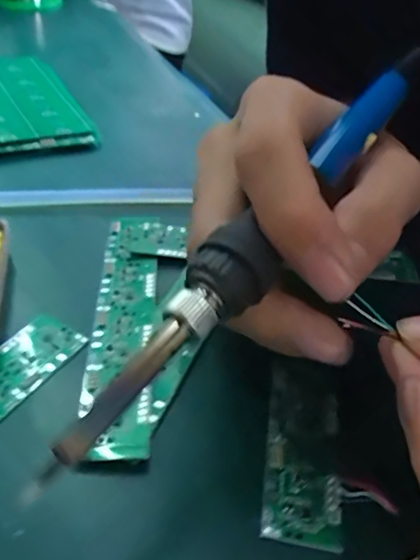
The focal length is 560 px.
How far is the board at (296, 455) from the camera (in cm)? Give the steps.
Opposite edges: (301, 359), (301, 546)
True size ≈ 6.7 cm
Apparent size = 546 − 359 = 187 px
Depth = focal length × true size / apparent size = 560 × 6.7 / 187 = 20.1 cm
